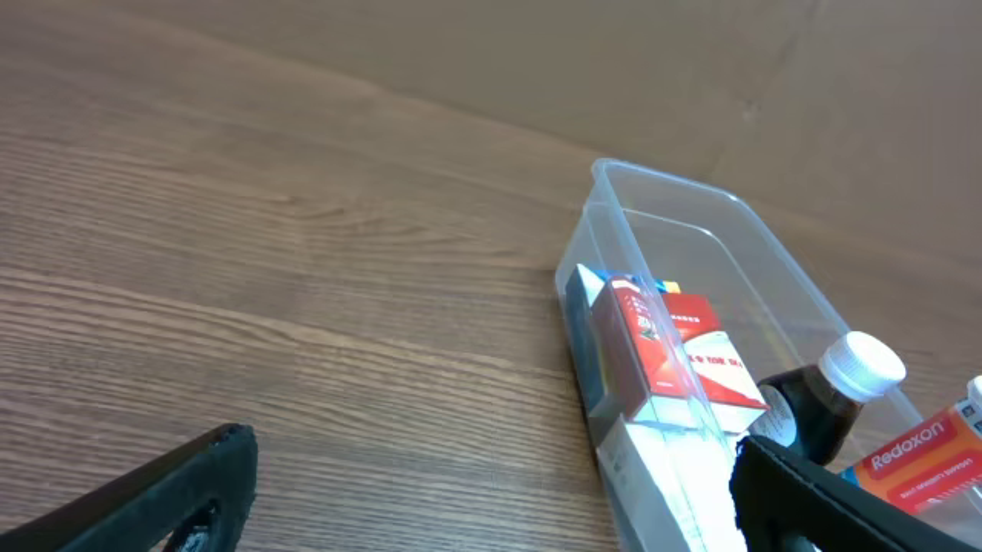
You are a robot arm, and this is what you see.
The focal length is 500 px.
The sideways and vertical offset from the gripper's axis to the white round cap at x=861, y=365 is 178 mm to the right and 70 mm down.
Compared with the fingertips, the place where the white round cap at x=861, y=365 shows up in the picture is higher.
